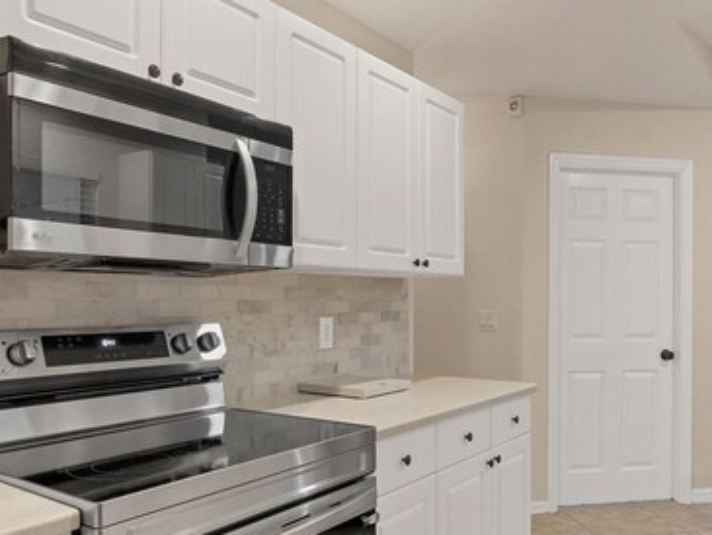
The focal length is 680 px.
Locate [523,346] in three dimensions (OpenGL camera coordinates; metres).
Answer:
(1.00, -0.47, -3.97)

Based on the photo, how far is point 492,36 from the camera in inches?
131

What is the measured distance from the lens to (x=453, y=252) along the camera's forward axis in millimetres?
2907

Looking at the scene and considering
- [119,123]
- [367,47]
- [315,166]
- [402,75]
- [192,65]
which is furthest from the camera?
[367,47]

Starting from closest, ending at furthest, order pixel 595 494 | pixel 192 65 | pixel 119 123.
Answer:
pixel 119 123 < pixel 192 65 < pixel 595 494

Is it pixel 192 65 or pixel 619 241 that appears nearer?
pixel 192 65

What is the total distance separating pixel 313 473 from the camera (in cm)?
157

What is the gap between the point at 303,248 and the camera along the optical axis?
214 centimetres

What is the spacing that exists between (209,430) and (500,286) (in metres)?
2.57

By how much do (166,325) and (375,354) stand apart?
1162 millimetres

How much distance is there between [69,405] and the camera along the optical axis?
168 cm

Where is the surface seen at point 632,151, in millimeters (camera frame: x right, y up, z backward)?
(1683, 700, -4094)

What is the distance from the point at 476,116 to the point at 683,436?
2.34 m

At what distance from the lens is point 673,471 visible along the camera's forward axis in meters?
4.08

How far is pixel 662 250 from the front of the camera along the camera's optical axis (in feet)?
13.6

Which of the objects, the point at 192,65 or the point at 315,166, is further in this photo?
the point at 315,166

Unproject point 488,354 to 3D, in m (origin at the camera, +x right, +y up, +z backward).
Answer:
(0.80, -0.53, -4.03)

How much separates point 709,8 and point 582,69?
0.66 meters

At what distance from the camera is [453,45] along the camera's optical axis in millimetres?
3398

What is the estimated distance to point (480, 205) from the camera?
411cm

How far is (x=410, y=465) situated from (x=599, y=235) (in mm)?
2632

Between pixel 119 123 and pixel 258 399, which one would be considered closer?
pixel 119 123

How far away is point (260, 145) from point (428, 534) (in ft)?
4.16
